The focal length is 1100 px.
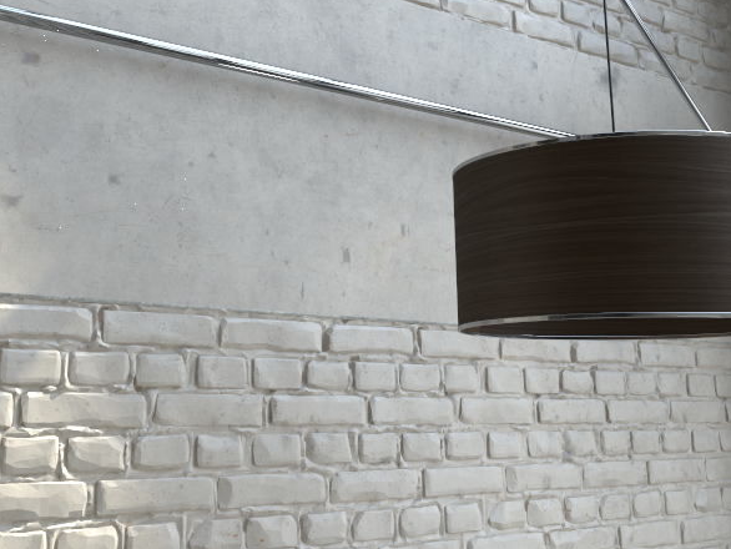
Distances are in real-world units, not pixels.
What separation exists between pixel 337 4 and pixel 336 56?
5.1 inches

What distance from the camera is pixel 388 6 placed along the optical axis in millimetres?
2629

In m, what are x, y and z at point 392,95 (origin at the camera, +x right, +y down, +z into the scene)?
(0.06, -0.41, 2.53)

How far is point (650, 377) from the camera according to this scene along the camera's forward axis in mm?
3142

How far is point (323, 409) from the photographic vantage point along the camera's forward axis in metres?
2.38

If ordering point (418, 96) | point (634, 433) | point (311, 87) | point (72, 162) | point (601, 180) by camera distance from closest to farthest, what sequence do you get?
point (601, 180) → point (72, 162) → point (311, 87) → point (418, 96) → point (634, 433)

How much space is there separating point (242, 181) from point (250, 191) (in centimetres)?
3

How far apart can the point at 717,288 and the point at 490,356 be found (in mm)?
1127

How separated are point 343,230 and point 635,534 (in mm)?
1203

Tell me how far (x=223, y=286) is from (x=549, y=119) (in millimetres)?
1165

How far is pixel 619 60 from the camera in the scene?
3.23 m

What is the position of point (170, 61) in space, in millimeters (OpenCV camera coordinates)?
(-396, -431, 2196)

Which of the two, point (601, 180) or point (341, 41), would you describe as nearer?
point (601, 180)

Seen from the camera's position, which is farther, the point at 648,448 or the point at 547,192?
the point at 648,448

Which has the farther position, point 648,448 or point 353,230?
point 648,448

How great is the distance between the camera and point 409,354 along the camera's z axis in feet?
8.42

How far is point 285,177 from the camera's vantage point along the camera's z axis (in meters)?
2.37

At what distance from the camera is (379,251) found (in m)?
2.53

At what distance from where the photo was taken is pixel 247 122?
91.1 inches

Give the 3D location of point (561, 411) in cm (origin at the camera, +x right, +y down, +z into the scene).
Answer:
(49, 34, 289)

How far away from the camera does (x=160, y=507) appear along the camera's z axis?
210cm

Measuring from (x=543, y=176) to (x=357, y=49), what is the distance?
965mm

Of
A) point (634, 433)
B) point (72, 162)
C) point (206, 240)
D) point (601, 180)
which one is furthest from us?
point (634, 433)
